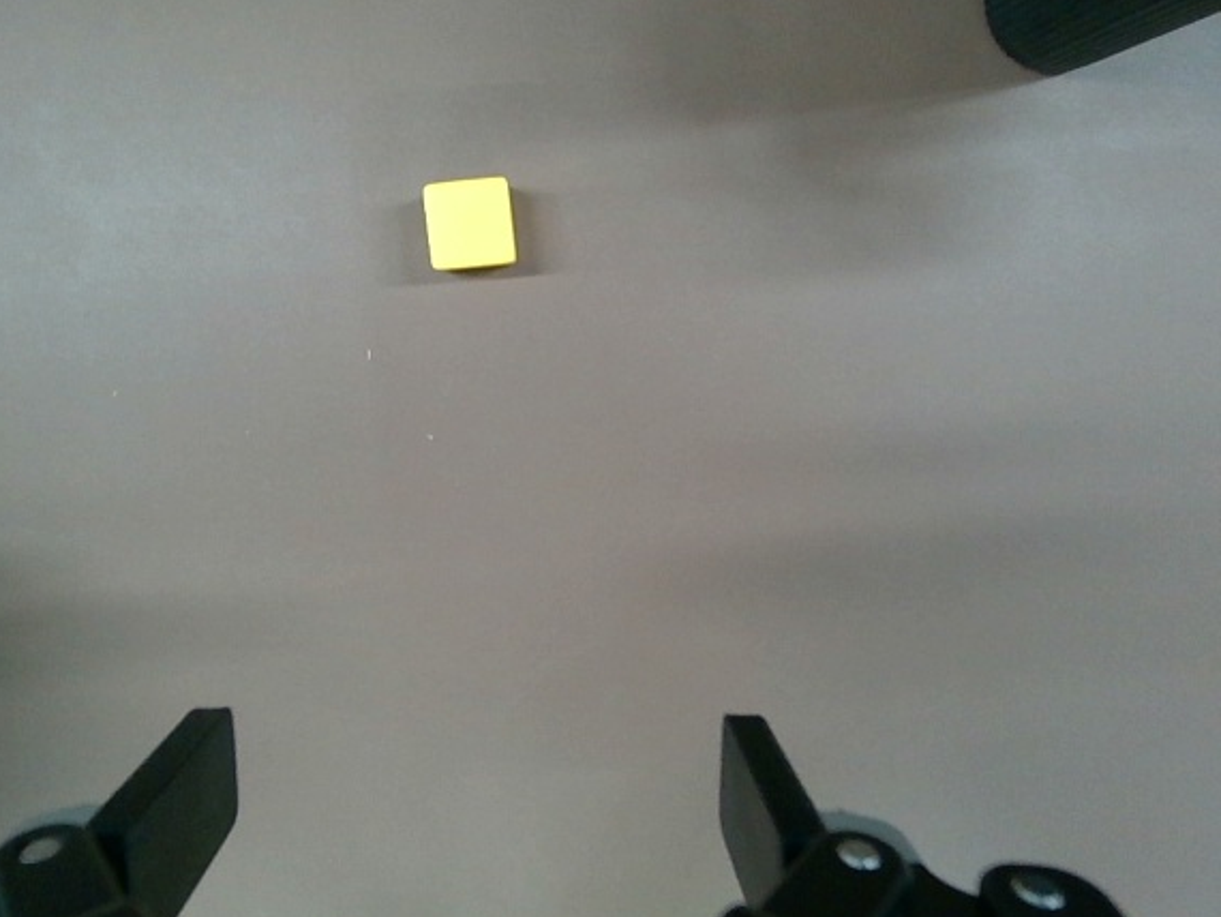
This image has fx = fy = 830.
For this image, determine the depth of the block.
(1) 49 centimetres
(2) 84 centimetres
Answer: 1
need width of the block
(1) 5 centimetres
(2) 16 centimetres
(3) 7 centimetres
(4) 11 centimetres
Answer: 1
